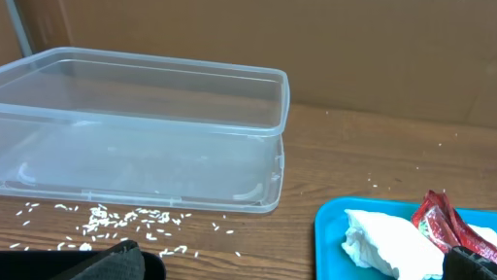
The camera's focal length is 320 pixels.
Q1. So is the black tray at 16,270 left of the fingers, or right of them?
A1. Left.

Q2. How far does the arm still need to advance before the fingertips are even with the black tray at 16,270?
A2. ~0.100 meters.

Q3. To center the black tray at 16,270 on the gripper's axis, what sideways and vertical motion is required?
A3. 0.210 meters to the left, 0.115 meters down.

